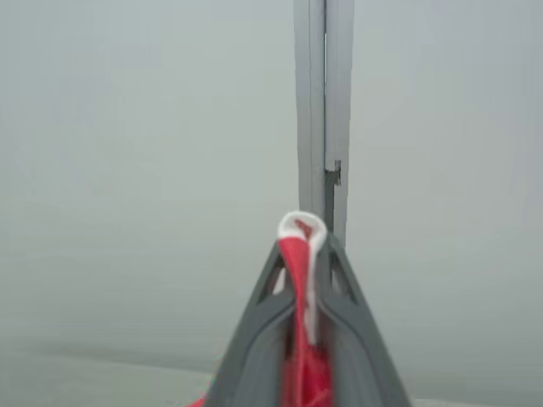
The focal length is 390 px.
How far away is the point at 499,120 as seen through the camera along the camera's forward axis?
0.45 metres

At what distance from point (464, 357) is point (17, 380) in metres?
0.57

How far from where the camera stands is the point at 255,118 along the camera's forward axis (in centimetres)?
53.6

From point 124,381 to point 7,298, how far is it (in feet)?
1.93

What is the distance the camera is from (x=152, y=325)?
70.8cm

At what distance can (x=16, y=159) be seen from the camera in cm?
67.1

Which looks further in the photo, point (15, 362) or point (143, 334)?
point (143, 334)

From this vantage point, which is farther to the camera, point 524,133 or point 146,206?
point 146,206

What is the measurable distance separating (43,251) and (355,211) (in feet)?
1.83

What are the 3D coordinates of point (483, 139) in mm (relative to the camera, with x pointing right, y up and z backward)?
(260, 80, -458)

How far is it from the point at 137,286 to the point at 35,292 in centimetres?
23.2

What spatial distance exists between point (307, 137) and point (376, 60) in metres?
0.13

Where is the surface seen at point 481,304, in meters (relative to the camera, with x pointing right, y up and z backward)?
(0.301, -0.144, -0.524)

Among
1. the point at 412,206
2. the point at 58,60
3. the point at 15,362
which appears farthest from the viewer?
the point at 58,60

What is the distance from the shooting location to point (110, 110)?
59.3cm

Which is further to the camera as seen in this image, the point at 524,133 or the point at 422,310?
the point at 422,310

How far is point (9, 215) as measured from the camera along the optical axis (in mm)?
717

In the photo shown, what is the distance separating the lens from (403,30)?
453 millimetres

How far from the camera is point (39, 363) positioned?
391mm

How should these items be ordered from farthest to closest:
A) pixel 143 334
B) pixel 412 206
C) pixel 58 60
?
pixel 143 334 → pixel 58 60 → pixel 412 206

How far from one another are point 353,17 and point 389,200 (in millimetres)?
233

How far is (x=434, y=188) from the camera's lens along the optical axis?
0.49 meters

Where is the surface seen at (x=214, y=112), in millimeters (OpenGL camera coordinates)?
(-77, 124, -550)
